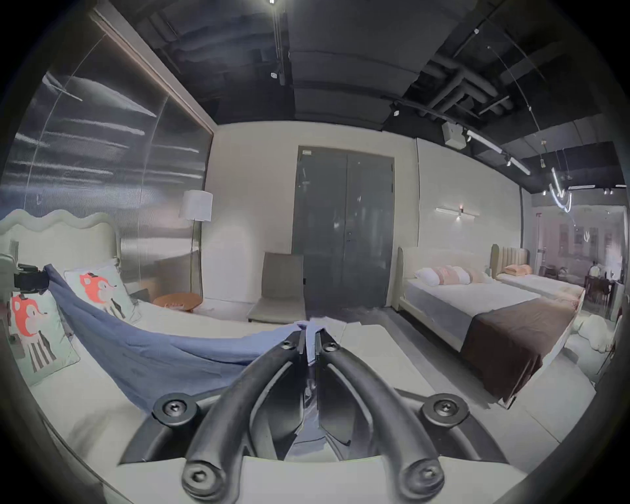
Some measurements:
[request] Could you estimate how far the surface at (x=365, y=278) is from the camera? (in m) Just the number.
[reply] 2.63
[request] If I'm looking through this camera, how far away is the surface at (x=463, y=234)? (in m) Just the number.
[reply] 2.61
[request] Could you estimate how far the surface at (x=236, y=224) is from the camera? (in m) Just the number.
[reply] 2.42
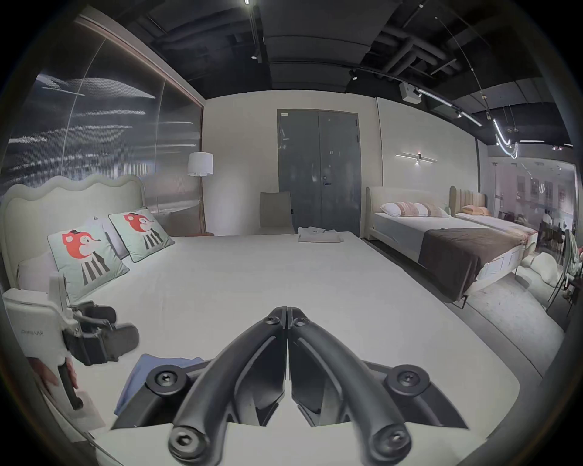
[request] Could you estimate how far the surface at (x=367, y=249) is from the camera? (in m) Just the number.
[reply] 0.97
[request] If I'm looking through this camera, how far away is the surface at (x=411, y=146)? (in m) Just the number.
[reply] 2.63
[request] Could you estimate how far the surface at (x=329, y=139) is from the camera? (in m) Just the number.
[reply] 2.65
